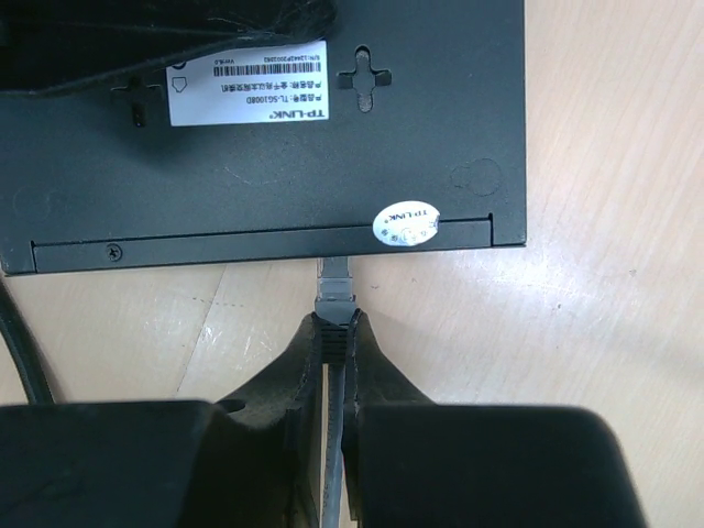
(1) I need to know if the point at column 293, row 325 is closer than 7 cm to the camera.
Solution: No
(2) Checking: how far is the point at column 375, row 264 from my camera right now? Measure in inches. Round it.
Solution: Approximately 6 in
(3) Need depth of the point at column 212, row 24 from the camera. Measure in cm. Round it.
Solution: Approximately 9 cm
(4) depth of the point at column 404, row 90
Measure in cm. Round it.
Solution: Approximately 12 cm
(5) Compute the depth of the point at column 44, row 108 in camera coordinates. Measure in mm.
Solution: Approximately 120 mm
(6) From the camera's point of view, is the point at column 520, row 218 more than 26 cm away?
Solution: No
